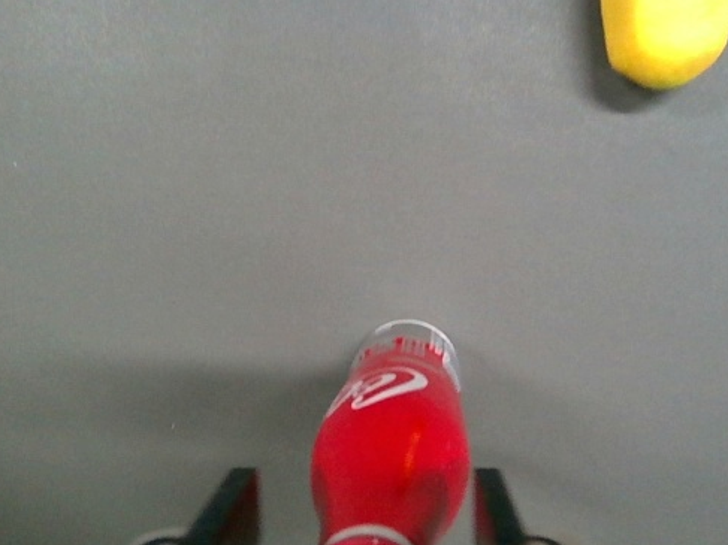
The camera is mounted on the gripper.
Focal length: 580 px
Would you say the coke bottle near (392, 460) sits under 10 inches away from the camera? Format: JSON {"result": true}
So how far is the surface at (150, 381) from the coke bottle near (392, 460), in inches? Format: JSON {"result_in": 7.8}
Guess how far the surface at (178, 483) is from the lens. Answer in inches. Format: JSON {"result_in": 12.3}
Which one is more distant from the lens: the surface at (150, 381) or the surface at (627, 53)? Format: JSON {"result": "surface at (150, 381)"}
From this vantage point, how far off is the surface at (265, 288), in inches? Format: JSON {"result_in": 11.5}
